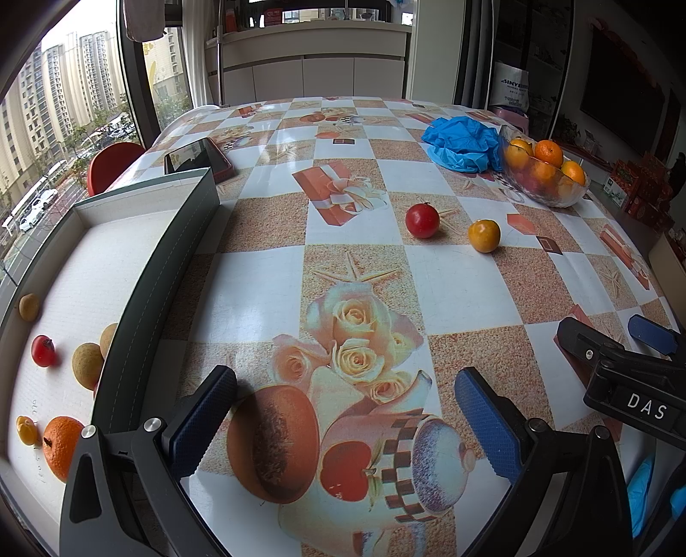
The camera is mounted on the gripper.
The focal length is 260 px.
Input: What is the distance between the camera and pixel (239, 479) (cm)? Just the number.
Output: 8.3
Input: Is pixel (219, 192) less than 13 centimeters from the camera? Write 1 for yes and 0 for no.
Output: 0
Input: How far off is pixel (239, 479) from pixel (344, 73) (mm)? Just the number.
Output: 1656
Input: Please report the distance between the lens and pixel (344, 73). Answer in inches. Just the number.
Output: 43.3
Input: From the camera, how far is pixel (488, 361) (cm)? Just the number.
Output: 11.7
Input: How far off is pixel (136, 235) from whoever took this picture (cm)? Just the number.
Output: 17.2
